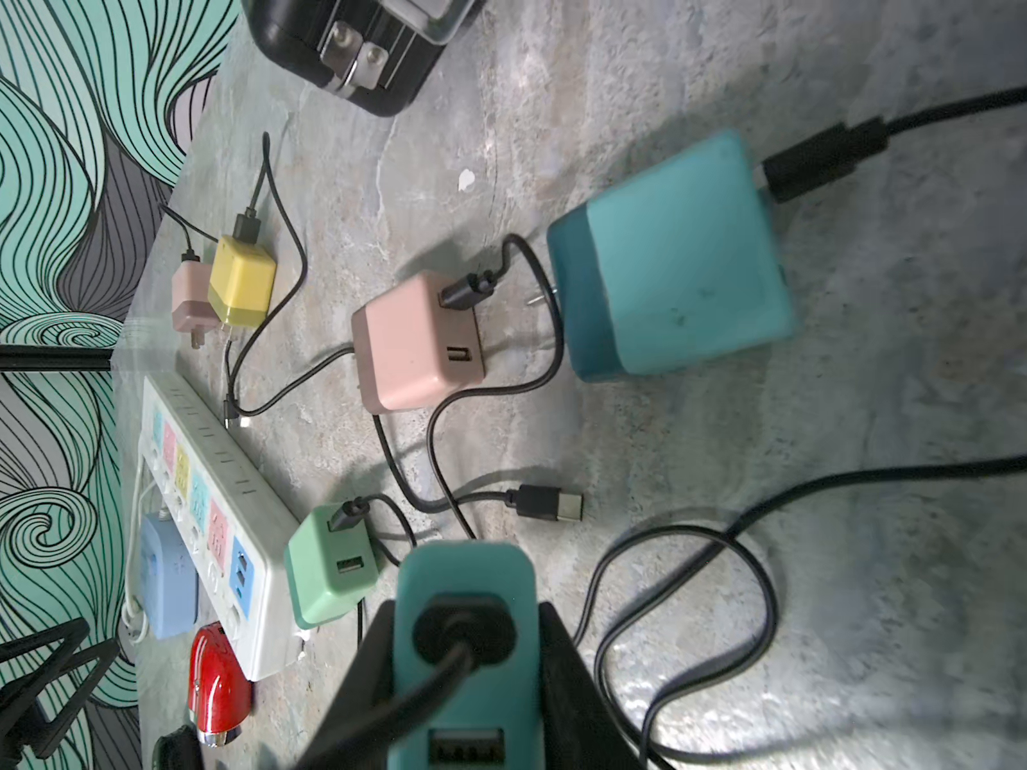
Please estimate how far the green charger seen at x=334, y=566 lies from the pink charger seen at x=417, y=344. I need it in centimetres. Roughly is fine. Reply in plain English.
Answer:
From the green charger seen at x=334, y=566 to the pink charger seen at x=417, y=344 it is 11 centimetres.
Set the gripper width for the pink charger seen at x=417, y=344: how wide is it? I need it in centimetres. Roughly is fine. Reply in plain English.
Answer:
The real width of the pink charger seen at x=417, y=344 is roughly 5 centimetres.
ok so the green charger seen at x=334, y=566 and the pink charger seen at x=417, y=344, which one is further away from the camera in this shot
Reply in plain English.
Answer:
For the green charger seen at x=334, y=566 versus the pink charger seen at x=417, y=344, the deeper object is the green charger.
